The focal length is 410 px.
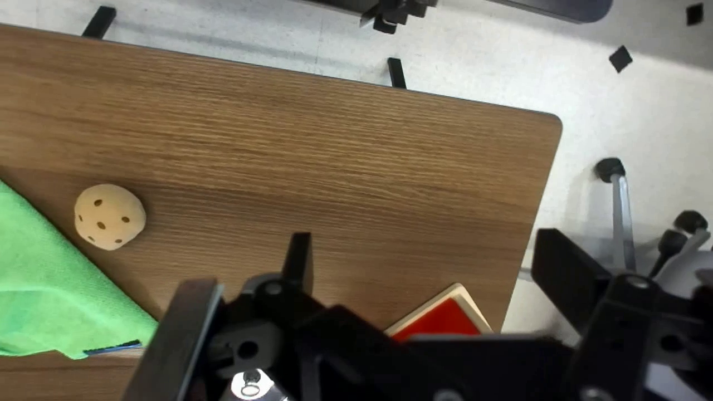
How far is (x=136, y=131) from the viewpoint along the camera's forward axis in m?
0.34

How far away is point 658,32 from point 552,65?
327mm

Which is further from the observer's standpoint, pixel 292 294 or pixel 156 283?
pixel 156 283

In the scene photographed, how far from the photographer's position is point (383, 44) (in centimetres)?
114.3

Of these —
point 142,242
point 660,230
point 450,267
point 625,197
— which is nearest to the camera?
point 142,242

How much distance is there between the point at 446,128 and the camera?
37.3cm

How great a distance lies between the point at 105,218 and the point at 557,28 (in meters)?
1.24

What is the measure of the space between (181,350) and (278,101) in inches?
11.21

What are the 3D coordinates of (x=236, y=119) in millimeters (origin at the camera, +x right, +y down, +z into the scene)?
(-102, -70, 344)

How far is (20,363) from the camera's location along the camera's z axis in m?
0.39

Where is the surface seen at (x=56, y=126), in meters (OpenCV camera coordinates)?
(-0.241, -0.061, 0.328)

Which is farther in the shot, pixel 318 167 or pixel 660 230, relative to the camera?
pixel 660 230

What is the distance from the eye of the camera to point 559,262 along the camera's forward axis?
0.14 metres

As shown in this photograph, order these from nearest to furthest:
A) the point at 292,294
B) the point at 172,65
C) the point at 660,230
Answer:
the point at 292,294, the point at 172,65, the point at 660,230

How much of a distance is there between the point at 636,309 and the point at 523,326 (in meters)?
1.59

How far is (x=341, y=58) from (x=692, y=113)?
1108 mm

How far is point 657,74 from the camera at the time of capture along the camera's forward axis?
122.9cm

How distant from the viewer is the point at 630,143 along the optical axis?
4.232 feet

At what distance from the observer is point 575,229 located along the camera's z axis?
4.548 feet

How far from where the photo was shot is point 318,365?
0.293 feet

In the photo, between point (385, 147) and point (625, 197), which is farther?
point (625, 197)

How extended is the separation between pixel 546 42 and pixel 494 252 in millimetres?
987

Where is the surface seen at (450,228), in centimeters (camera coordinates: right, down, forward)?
(9.2, 2.5, 40.3)
